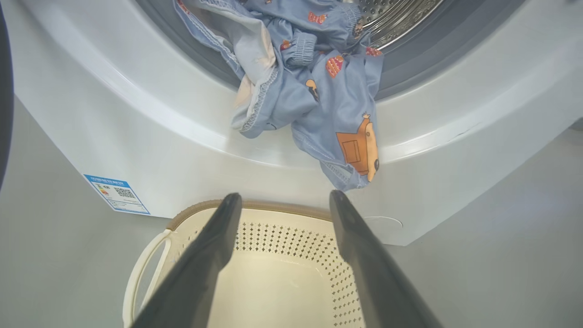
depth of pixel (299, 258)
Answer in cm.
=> About 41.3 cm.
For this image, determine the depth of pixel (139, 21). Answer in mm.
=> Estimated at 208 mm.
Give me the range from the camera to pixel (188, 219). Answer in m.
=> I'd say 0.316 m.
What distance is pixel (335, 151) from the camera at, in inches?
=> Its depth is about 8.6 in.
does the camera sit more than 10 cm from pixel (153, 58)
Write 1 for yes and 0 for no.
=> 1
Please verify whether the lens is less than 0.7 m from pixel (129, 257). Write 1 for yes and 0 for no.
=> 1
